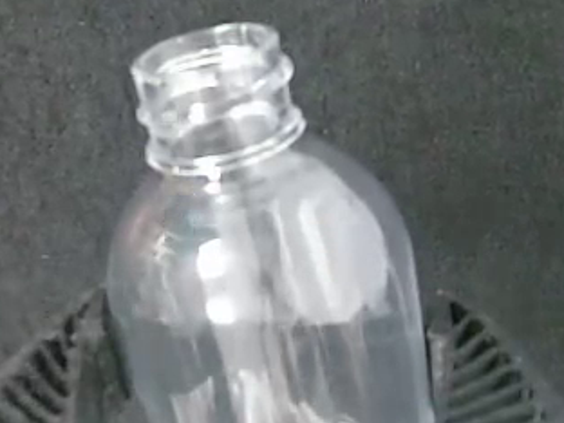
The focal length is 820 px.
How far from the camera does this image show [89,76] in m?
0.216

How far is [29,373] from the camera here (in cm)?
11.0

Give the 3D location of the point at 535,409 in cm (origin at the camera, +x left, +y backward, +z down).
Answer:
(-3.2, -10.4, 2.5)

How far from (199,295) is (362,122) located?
0.358ft

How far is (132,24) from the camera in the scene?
0.715ft

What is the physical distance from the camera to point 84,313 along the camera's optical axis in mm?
126

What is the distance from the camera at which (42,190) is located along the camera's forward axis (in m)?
0.212

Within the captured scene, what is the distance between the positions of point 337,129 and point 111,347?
0.107m

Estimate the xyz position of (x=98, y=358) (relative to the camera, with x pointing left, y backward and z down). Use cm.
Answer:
(2.7, -11.9, 2.2)

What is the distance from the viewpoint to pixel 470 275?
0.211 meters

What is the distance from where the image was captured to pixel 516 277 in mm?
211

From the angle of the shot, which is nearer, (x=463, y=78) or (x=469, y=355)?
(x=469, y=355)

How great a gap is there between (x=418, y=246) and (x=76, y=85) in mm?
99

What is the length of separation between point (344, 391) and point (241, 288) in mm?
22

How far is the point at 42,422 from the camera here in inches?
4.02

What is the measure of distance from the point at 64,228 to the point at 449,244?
0.099 meters

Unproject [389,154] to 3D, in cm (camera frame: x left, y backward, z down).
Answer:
(-2.8, -21.5, -1.5)

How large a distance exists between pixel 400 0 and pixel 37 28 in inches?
3.82

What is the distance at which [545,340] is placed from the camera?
21.0 centimetres

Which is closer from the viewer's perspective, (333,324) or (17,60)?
(333,324)
